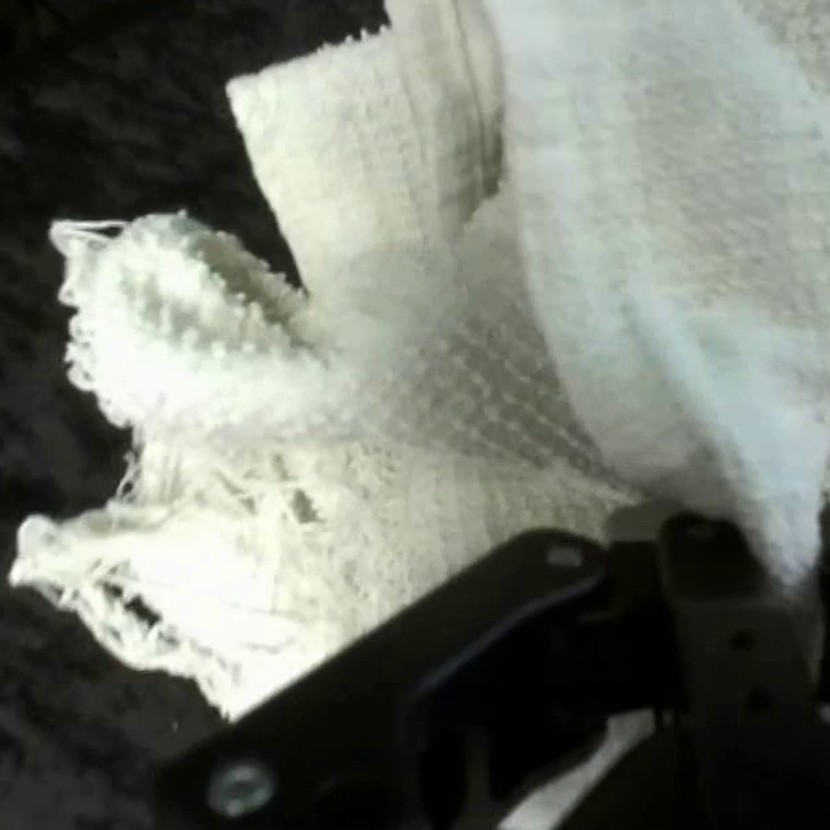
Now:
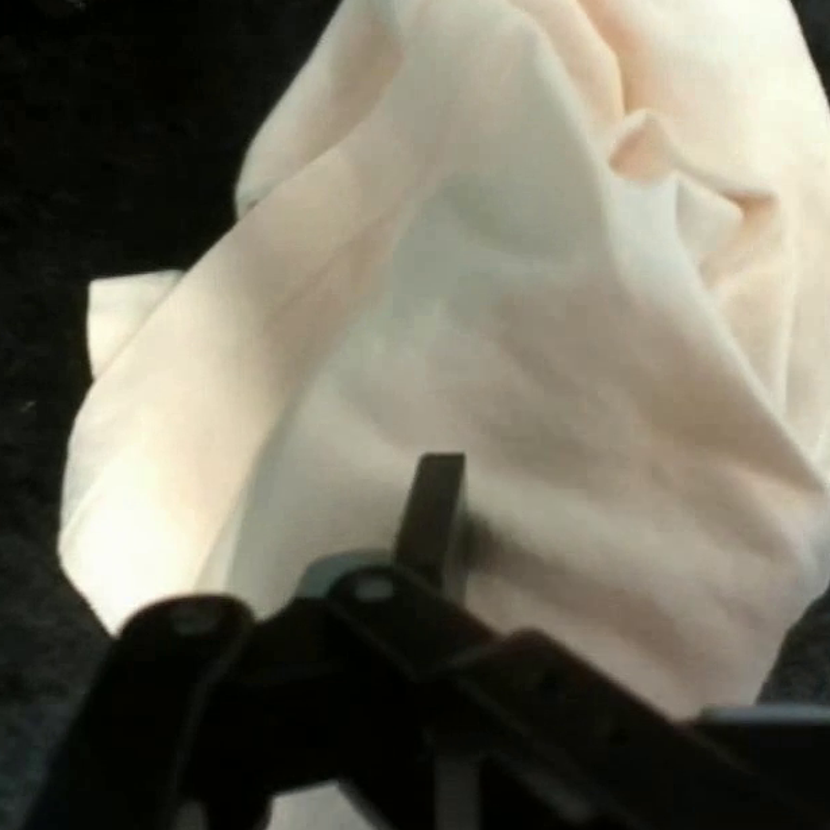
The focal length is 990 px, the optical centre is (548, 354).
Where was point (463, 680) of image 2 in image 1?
on the gripper
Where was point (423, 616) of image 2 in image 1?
on the gripper
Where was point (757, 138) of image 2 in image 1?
out of view
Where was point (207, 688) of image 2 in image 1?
on the gripper
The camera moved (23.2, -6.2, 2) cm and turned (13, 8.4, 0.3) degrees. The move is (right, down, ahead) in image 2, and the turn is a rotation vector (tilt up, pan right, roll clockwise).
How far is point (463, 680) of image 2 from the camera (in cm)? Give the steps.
Same point in image 1: it moves with the camera, so can't triangulate
Depth: about 9.0 cm
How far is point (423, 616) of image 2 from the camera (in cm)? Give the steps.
Same point in image 1: it moves with the camera, so can't triangulate
Depth: about 10.9 cm
